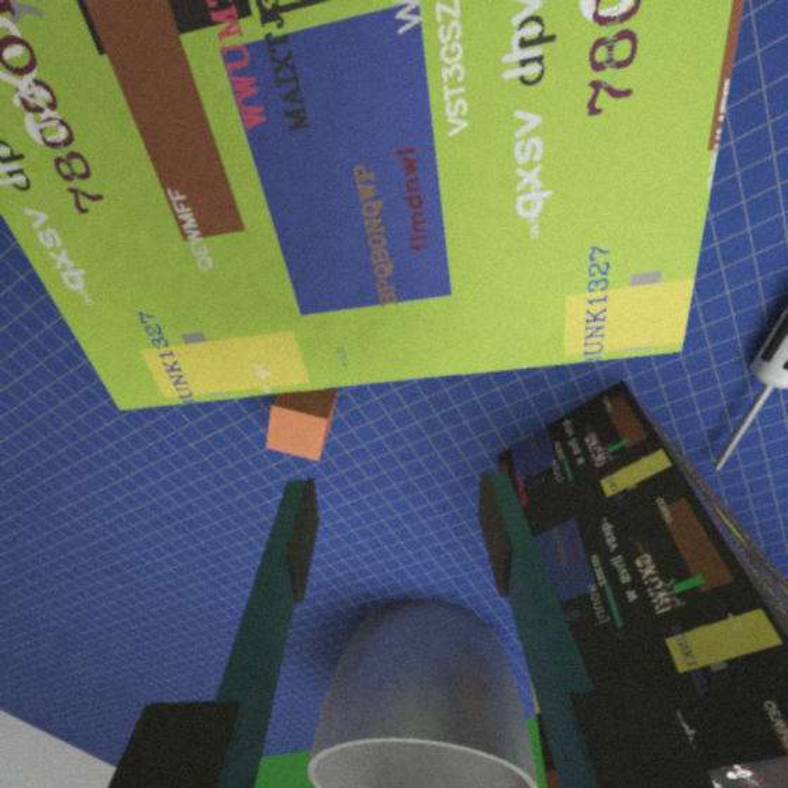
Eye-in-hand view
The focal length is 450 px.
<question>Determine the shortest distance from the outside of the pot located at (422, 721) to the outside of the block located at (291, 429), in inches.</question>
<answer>5.8</answer>
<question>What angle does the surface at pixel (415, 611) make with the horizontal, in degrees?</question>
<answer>68</answer>
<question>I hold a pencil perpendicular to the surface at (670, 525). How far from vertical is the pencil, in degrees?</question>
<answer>90</answer>
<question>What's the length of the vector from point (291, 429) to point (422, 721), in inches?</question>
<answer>7.1</answer>
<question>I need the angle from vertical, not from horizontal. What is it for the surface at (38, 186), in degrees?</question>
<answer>90</answer>
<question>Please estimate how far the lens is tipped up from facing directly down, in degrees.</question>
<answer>34</answer>
